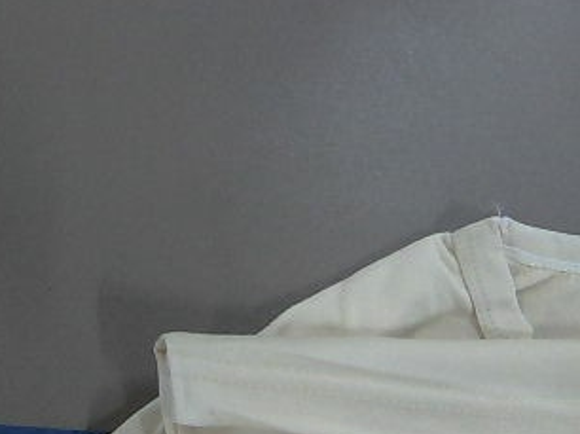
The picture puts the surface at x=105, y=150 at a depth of 12 inches.
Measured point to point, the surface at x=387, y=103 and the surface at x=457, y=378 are 4 inches apart.
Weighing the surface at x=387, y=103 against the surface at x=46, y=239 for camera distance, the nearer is the surface at x=46, y=239.
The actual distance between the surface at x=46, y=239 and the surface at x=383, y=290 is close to 5 inches.
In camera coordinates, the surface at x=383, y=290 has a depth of 13 inches.
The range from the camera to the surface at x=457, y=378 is 13 inches.
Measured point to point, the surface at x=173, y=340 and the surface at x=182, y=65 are 4 inches apart.
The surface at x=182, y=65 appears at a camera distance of 13 inches.
